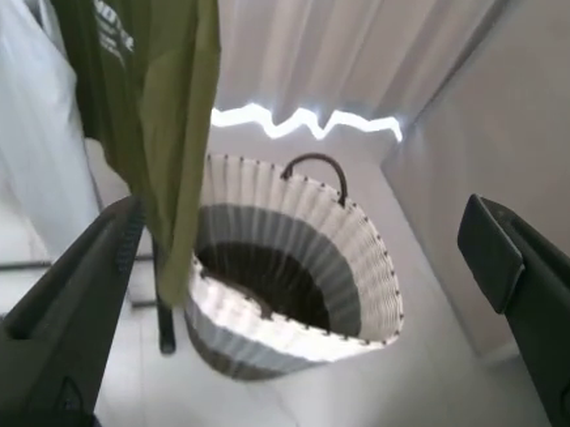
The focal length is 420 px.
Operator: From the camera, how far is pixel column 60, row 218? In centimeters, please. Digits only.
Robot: 64.8
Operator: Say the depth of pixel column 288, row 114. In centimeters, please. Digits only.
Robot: 165.0
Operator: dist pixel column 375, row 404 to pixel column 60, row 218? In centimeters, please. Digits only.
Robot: 91.8
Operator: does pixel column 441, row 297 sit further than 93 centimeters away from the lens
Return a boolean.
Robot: true
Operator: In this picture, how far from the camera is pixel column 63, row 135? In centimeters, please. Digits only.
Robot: 46.5
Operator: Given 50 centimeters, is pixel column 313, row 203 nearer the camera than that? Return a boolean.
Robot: false
